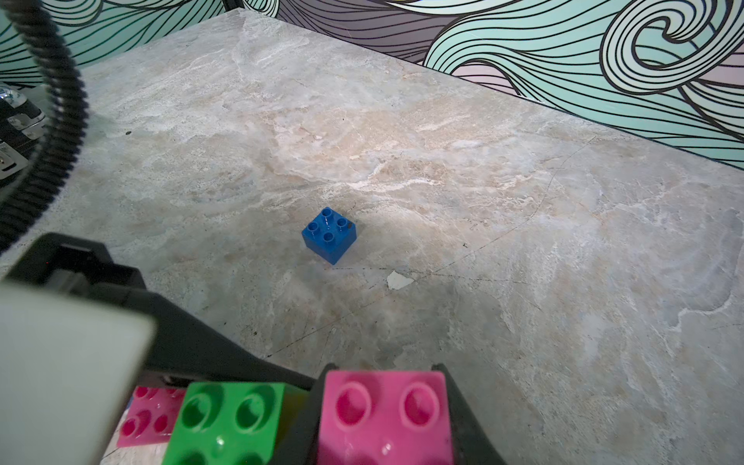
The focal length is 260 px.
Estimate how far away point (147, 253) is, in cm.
21.8
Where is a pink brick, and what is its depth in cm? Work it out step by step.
Pixel: (386, 410)
Edges: (321, 417), (449, 417)
Apparent size = 449 - 321 = 128 px
Real size ≈ 3.1 cm
Depth = focal length · real size / apparent size = 260 · 3.1 / 128 = 6.3 cm
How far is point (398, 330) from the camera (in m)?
0.190
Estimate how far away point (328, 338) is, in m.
0.185
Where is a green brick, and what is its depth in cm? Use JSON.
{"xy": [236, 419], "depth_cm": 7.4}
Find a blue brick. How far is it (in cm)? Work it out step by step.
Pixel: (329, 233)
Edges: (313, 220), (347, 249)
Apparent size = √((347 - 313)² + (249 - 220)²) = 45 px
Real size ≈ 3.6 cm
Depth = focal length · real size / apparent size = 260 · 3.6 / 45 = 20.8 cm
